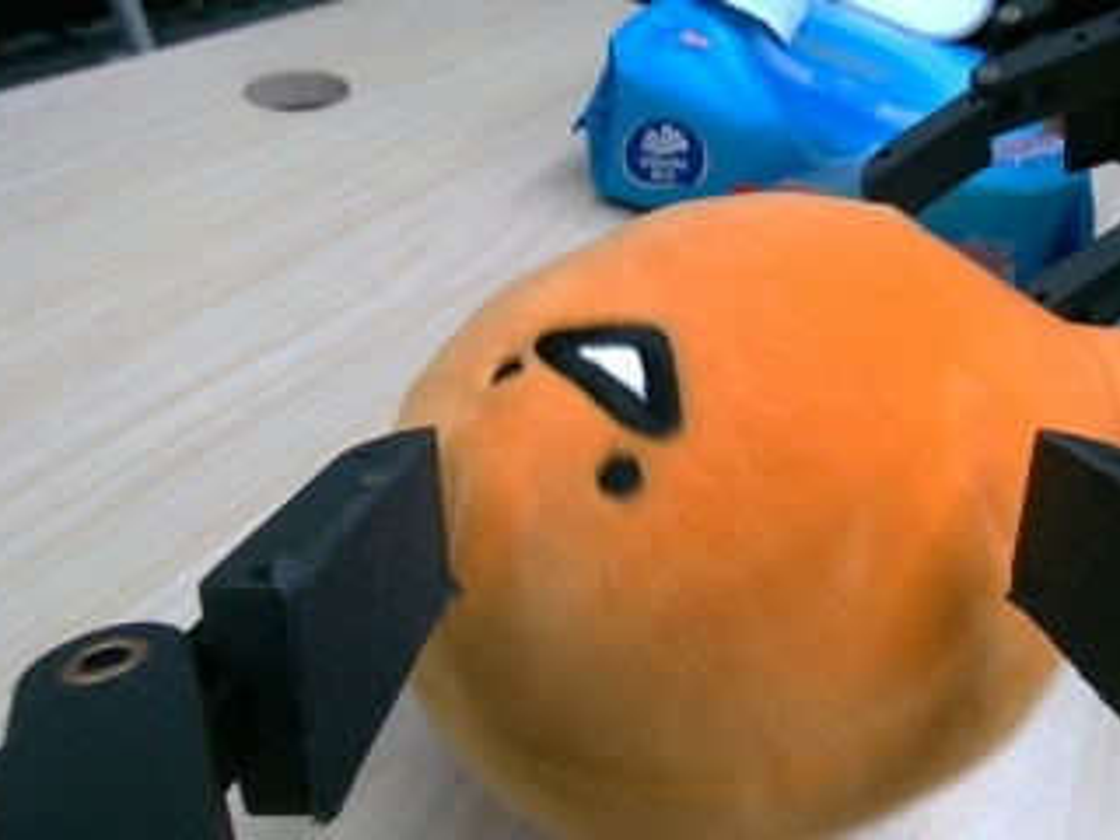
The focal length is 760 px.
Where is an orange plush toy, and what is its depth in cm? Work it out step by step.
Pixel: (740, 407)
Edge pixels: (425, 372), (1042, 681)
Size in pixels = √((1042 - 425)² + (681 - 372)²) = 690 px
True size ≈ 11.6 cm
Depth = focal length × true size / size in pixels = 760 × 11.6 / 690 = 12.8 cm
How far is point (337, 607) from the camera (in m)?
0.069
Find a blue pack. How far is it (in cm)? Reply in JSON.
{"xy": [729, 110], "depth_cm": 28.4}
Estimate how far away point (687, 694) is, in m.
0.119
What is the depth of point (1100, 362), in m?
0.134
